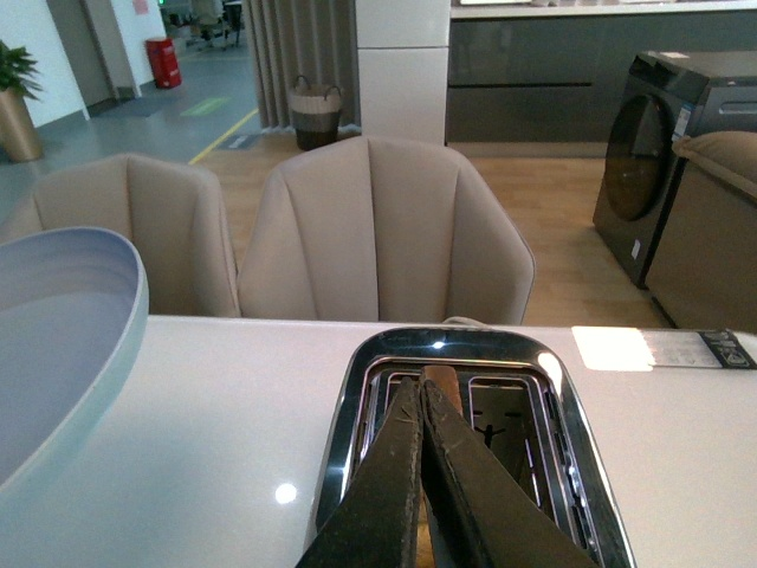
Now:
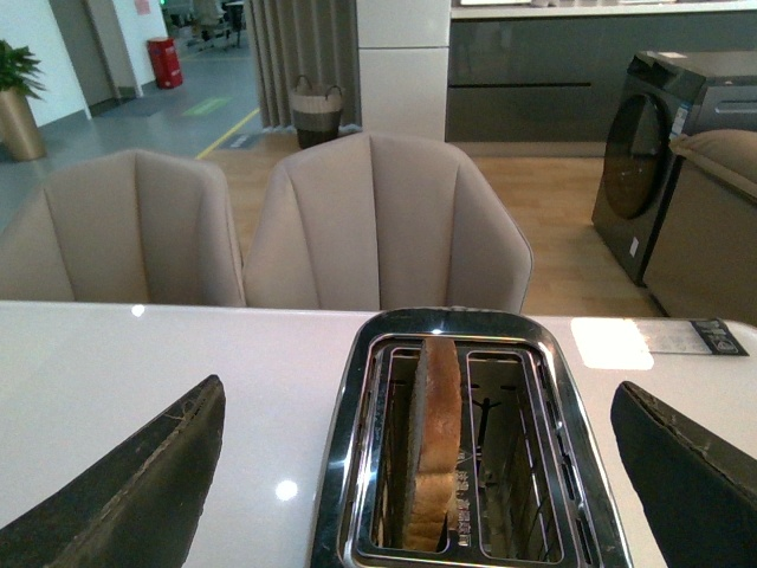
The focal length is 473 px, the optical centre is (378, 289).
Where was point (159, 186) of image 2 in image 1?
[151, 191]
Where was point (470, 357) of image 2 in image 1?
[472, 383]
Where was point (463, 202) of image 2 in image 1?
[463, 208]
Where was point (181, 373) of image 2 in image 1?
[172, 387]
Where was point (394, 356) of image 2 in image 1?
[391, 382]
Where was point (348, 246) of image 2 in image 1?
[346, 253]
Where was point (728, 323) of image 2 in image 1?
[737, 335]
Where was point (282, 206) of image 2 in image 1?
[277, 212]
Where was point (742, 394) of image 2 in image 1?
[754, 410]
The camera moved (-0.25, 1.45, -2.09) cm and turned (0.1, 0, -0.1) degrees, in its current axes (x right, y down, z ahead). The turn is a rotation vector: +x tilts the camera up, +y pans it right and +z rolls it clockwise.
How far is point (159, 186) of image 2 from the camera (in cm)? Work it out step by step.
Match in image 1: (151, 191)
Lens distortion: small
Corrected for the turn = (151, 191) rotated by (-0.1, 0, 0.1) degrees = (151, 191)
Disparity in x = 151 - 159 = -8 px, too small to triangulate
Depth ~ 81.3 cm
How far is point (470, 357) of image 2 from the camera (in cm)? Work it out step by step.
Match in image 1: (472, 383)
Lens distortion: small
Corrected for the turn = (472, 383) rotated by (-0.1, 0, 0.1) degrees = (472, 384)
Disparity in y = 384 - 357 = 27 px
Pixels from centre = 384 - 289 = 95 px
Depth = (focal length * move down - pixels from centre * move ahead) / disparity = (473 * 1.45 - 95 * (-2.09)) / 27 = (685.85 - (-198.55)) / 27 = 884.4 / 27 = 32.8 cm
